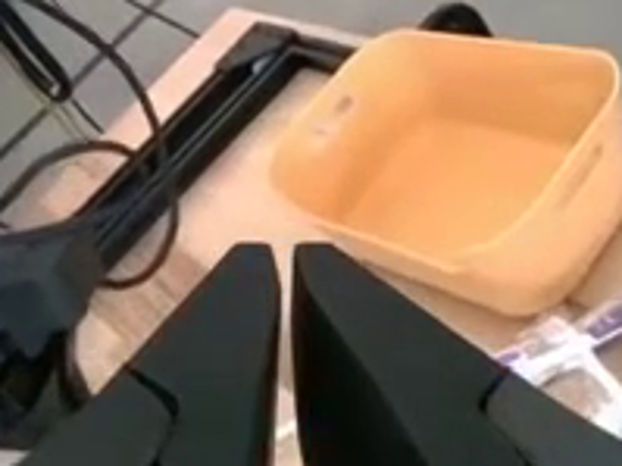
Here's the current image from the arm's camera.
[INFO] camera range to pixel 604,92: 570 millimeters
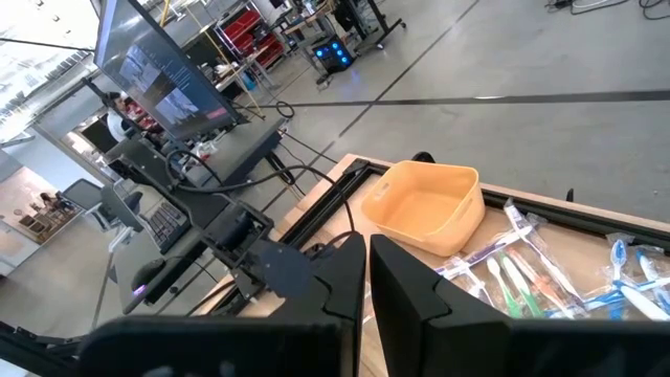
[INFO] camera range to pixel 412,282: 72 millimeters
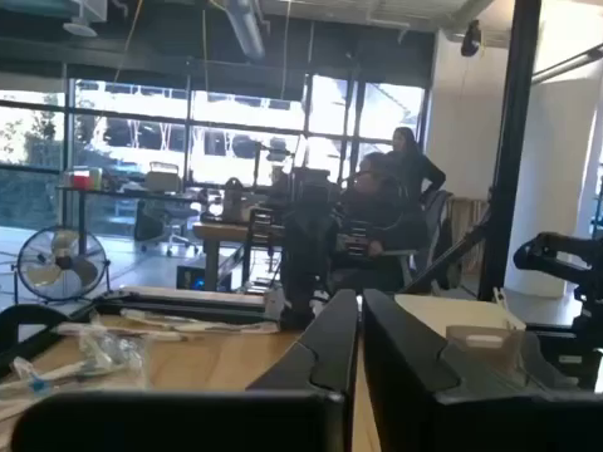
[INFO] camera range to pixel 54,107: 4578 millimeters
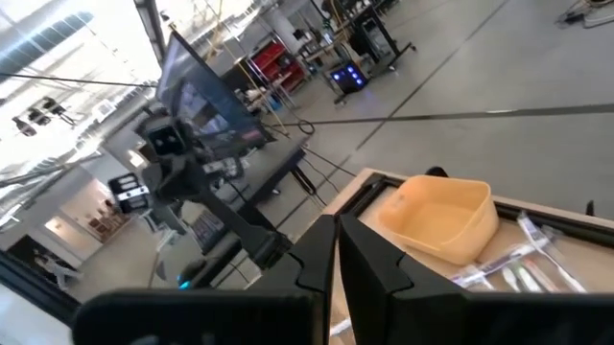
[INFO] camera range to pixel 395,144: 2890 millimeters
